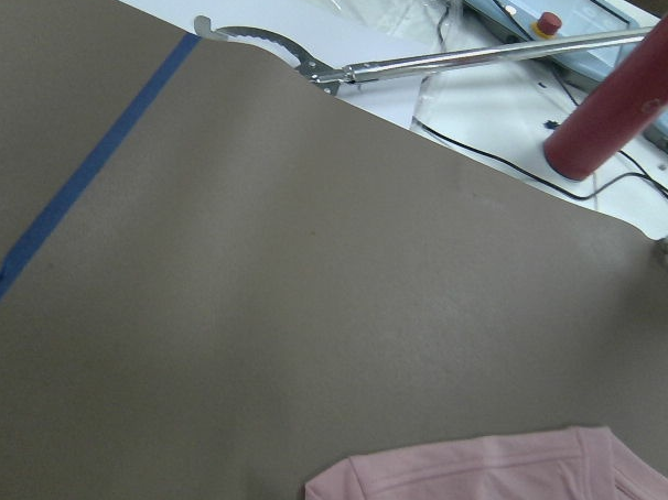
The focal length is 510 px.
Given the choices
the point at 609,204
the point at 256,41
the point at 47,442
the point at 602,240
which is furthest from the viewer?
the point at 609,204

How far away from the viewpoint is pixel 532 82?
648 millimetres

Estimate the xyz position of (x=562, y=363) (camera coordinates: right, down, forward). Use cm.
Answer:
(13.3, 6.6, 29.8)

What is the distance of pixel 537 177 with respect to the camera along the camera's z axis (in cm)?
54.9

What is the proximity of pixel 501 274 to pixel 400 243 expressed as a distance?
2.68 inches

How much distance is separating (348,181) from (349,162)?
0.016m

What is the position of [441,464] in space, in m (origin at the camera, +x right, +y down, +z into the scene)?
(0.051, 0.102, 0.242)

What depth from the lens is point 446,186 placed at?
13.61 inches

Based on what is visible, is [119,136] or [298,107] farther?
[298,107]

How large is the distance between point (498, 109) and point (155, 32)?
1.315 feet

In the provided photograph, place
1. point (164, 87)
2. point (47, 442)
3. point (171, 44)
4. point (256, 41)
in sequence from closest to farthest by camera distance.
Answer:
point (47, 442)
point (164, 87)
point (171, 44)
point (256, 41)

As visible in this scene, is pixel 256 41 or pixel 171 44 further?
pixel 256 41

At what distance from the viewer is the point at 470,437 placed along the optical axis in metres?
0.255

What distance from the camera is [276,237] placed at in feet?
0.918

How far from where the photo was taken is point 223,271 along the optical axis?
0.849ft

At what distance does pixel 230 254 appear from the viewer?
0.870 feet

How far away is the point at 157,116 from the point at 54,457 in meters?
0.188

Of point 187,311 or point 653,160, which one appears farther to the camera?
point 653,160

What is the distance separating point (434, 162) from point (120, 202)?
8.05 inches

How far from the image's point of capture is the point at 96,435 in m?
0.203

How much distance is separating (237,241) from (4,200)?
0.110 metres

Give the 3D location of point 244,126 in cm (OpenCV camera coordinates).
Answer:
(-5.5, -7.6, 31.5)

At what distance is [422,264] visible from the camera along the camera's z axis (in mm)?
303
